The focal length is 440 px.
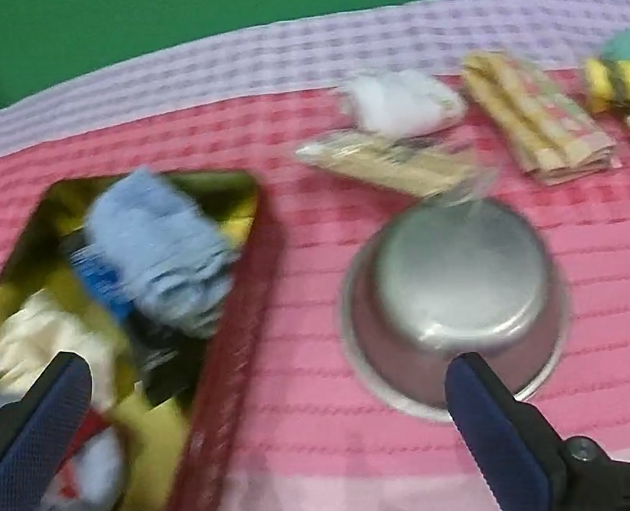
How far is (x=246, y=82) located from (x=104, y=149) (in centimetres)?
15.0

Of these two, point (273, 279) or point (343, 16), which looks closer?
point (273, 279)

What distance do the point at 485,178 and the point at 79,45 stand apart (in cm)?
49.6

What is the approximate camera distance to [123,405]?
228mm

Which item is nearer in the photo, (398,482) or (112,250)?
(398,482)

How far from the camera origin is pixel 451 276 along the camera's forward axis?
192 mm

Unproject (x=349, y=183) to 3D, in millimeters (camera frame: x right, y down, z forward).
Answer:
(23, -47, 290)

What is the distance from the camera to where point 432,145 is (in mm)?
240

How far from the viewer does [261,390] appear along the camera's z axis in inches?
8.74

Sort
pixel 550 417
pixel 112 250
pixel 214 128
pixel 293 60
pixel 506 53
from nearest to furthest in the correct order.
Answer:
pixel 550 417 → pixel 112 250 → pixel 506 53 → pixel 214 128 → pixel 293 60

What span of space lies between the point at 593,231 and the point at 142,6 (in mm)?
491

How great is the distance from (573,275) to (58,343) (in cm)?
30.2

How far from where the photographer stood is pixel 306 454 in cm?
19.9

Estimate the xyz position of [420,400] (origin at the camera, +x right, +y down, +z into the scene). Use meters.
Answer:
(0.052, 0.070, 0.201)

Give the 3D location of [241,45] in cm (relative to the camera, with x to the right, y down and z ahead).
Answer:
(-7.4, -22.1, 42.1)

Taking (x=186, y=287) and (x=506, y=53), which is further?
(x=506, y=53)

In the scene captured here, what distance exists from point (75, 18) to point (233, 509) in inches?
21.02

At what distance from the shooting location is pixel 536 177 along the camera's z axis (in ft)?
0.855

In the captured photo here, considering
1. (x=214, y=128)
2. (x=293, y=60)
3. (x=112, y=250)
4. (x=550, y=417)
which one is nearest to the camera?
(x=550, y=417)

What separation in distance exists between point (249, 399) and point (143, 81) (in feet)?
1.224

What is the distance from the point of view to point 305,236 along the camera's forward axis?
27.4 cm

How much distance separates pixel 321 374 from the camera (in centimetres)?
22.2

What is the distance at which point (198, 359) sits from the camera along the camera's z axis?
0.742ft
